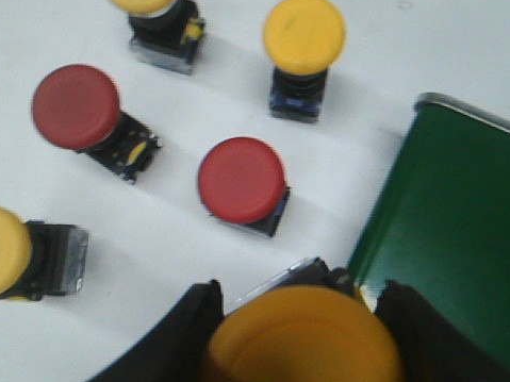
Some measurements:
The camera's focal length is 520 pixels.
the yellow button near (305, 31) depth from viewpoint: 24 centimetres
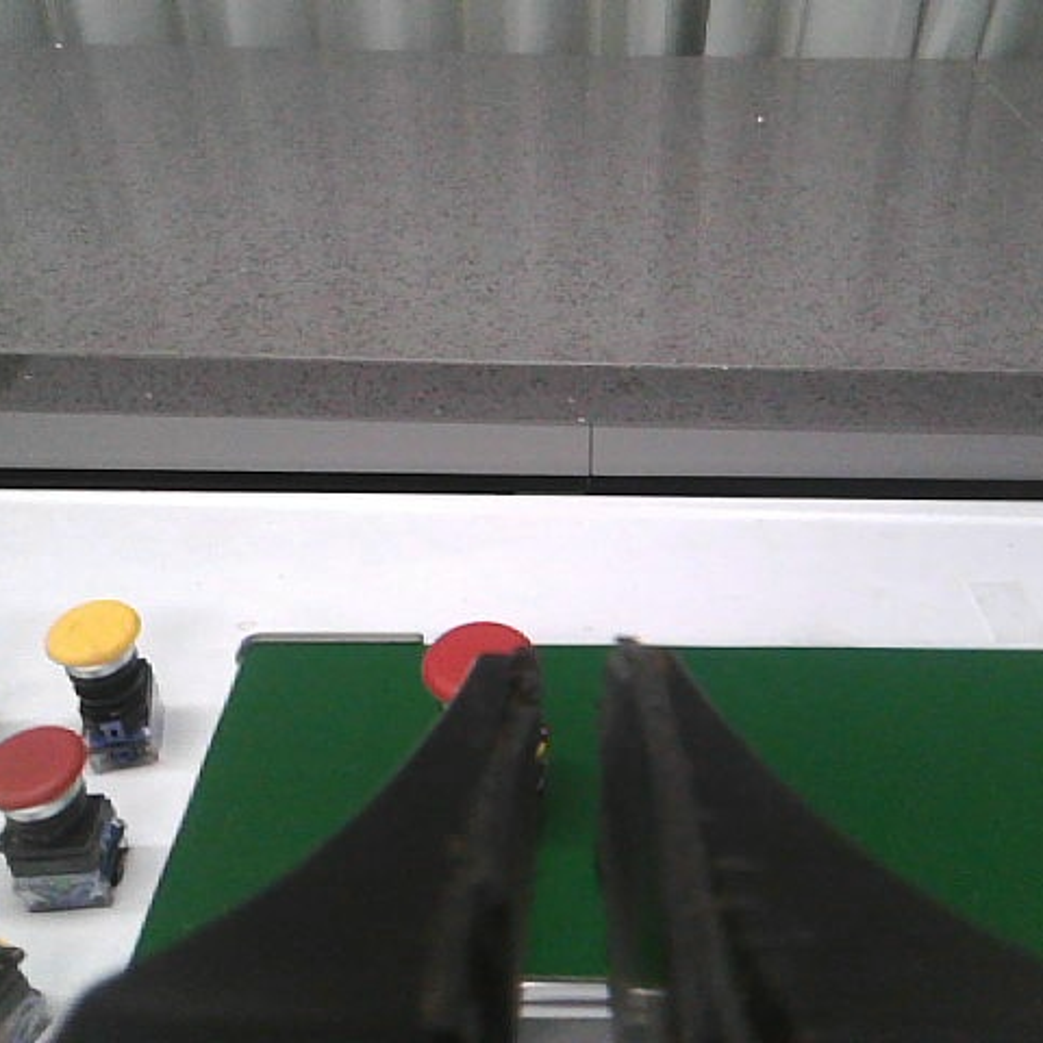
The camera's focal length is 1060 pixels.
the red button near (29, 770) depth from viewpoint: 40 centimetres
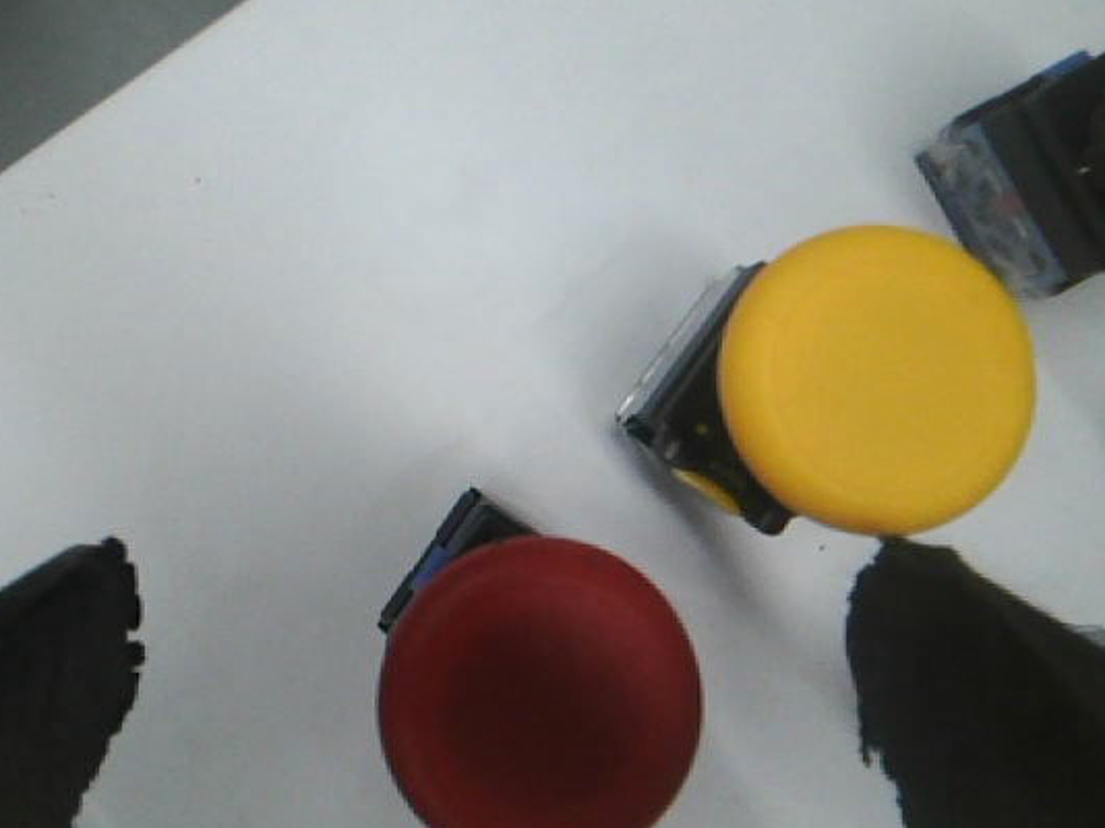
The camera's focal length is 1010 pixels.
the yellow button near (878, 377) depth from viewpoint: 12 centimetres
